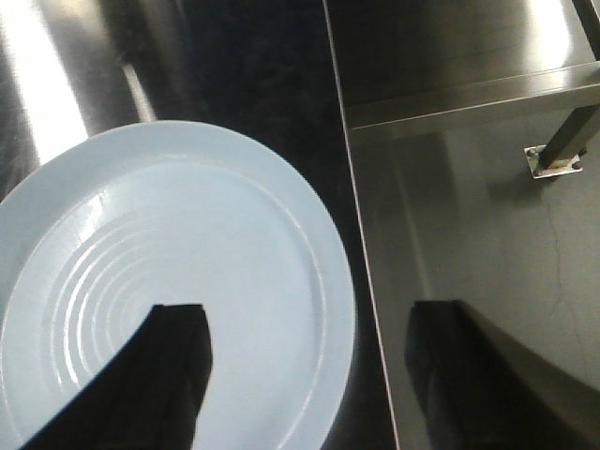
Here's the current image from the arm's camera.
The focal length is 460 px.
I want to know how far the surface at (36, 177) is from the surface at (452, 432). ~22.4 cm
I want to know how far the surface at (231, 364) is from the surface at (470, 422). ~14.6 cm
I want to know how far the surface at (16, 50) is from the surface at (135, 136). ~13.2 cm
